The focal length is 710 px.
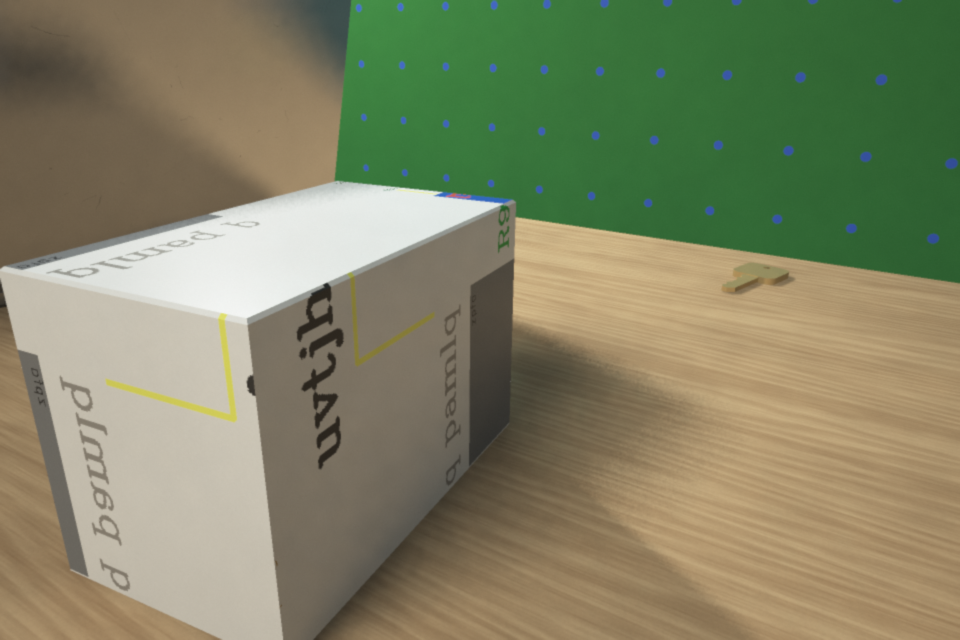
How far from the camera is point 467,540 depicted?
0.18m

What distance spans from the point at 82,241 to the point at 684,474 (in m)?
0.30

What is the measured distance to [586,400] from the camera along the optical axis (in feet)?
0.83

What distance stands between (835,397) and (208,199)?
32.0 centimetres

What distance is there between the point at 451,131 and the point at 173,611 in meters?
0.61

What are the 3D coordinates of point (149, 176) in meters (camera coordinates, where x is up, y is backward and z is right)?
(0.072, -0.358, -0.166)

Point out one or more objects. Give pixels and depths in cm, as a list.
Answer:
- key (754,275): 38.4 cm

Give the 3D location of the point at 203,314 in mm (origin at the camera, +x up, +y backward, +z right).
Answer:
(1, -120, -46)

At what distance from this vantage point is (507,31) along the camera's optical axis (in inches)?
25.27

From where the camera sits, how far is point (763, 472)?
0.21 m

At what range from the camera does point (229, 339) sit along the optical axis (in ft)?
0.39

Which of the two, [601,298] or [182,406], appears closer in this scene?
[182,406]

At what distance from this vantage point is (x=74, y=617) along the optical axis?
155 mm

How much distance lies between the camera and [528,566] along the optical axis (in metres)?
0.17

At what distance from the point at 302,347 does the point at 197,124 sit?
0.919 feet

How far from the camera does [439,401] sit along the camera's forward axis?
0.608 feet

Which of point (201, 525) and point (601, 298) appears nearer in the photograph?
point (201, 525)

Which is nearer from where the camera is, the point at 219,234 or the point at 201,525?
the point at 201,525
